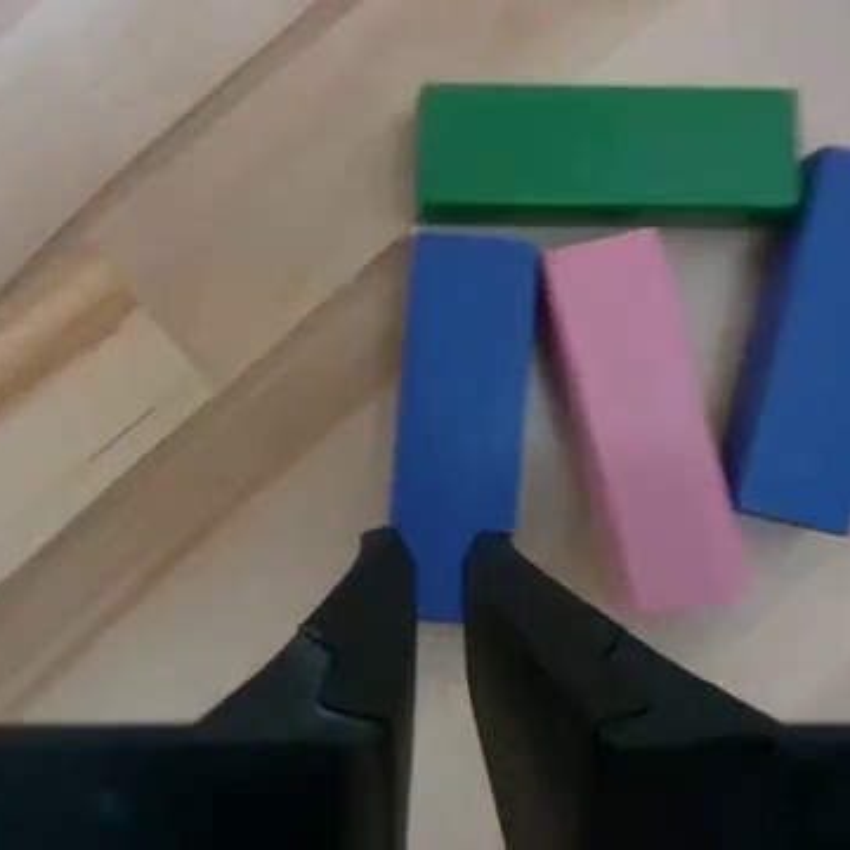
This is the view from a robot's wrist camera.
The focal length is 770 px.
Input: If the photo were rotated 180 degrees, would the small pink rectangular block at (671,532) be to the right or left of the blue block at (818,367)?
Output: right
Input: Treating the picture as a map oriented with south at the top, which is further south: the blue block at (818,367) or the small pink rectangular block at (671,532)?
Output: the blue block
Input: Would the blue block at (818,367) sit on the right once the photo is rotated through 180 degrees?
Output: no
